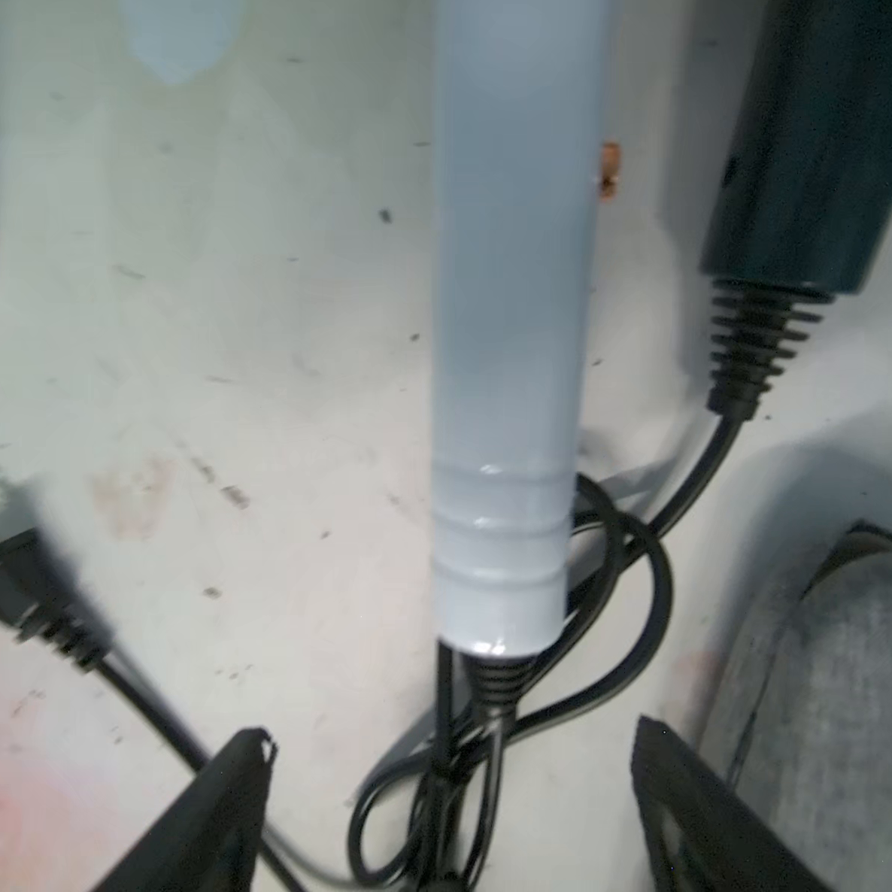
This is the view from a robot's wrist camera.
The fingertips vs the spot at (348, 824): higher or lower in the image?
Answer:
higher
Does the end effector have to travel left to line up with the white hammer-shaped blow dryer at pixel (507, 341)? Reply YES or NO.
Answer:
NO
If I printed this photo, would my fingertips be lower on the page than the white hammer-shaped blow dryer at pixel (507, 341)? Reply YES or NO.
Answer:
YES
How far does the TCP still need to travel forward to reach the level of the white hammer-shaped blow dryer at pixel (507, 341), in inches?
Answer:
around 1.5 inches
